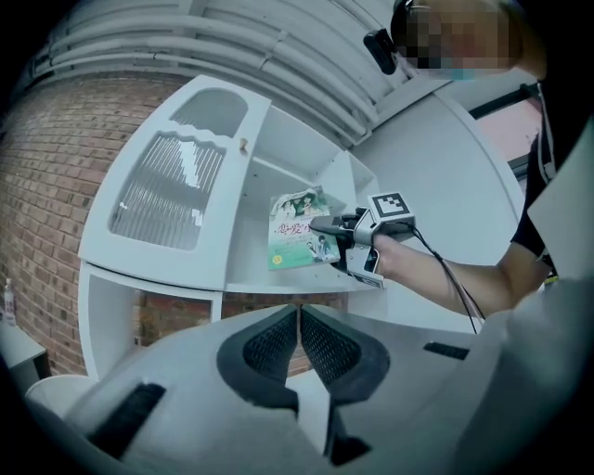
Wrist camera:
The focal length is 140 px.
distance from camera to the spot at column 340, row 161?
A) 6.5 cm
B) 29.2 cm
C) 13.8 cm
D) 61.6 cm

D) 61.6 cm

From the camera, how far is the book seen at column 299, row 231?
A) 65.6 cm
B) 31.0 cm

B) 31.0 cm

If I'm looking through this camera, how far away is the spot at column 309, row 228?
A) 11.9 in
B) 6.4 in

A) 11.9 in

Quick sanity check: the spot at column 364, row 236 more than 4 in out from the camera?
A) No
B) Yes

B) Yes

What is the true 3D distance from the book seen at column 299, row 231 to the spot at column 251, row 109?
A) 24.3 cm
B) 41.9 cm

B) 41.9 cm

